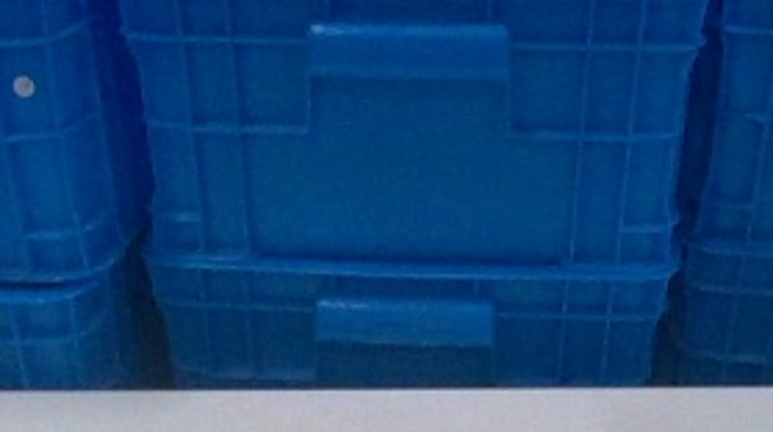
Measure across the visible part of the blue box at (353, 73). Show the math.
Actual span ≈ 28.6 cm
Edges: (142, 73), (688, 73)
Apparent span = 688 - 142 = 546 px
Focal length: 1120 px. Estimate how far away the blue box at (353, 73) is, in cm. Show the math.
Distance from the camera = focal length · actual span / apparent span = 1120 · 28.6 / 546 = 58.7 cm
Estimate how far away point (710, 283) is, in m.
0.683
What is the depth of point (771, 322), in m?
0.692
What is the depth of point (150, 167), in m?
0.622
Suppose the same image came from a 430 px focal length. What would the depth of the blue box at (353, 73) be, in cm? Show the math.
Distance from the camera = focal length · actual span / apparent span = 430 · 28.6 / 546 = 22.5 cm
